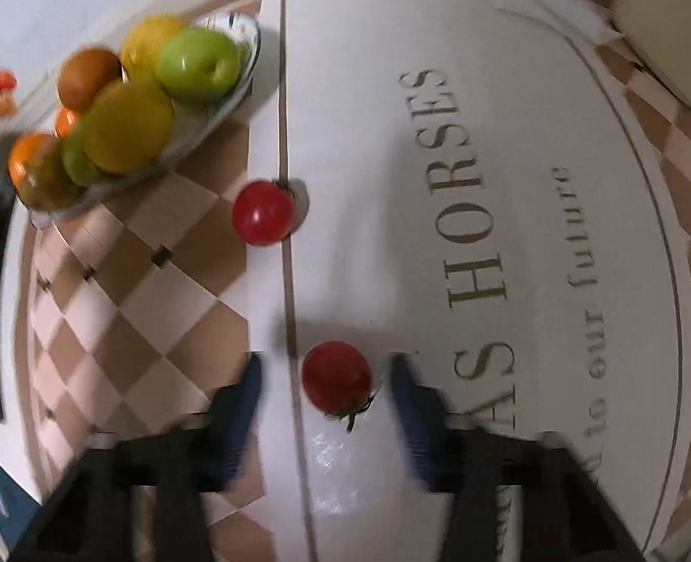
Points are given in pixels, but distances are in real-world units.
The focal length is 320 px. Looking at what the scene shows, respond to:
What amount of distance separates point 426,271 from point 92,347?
0.229 m

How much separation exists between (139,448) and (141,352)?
12.6 centimetres

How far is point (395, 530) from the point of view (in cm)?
12.3

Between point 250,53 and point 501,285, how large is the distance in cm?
19.7

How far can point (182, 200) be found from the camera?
17.8cm

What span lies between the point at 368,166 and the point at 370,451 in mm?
141

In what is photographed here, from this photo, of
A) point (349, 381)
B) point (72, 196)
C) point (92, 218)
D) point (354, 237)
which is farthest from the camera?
point (92, 218)

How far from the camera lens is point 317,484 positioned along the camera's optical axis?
0.135 metres

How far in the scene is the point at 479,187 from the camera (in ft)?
0.480

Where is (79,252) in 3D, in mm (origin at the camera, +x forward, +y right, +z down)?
(194, -217, -23)

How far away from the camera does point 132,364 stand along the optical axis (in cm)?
16.6

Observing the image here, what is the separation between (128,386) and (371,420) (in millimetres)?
153

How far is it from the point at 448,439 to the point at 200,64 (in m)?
0.206

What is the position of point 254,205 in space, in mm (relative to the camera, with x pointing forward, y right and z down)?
(139, -41, -34)

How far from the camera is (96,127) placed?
11.7 cm

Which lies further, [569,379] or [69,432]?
[69,432]

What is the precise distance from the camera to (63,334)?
0.185 meters

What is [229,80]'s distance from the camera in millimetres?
153

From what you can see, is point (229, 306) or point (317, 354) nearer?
point (317, 354)

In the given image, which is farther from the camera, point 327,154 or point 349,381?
point 327,154

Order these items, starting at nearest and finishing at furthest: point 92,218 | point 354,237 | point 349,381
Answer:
point 349,381, point 354,237, point 92,218

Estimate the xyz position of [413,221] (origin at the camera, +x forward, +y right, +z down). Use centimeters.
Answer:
(15.0, 3.3, -2.8)

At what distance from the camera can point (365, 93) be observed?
16.8 centimetres
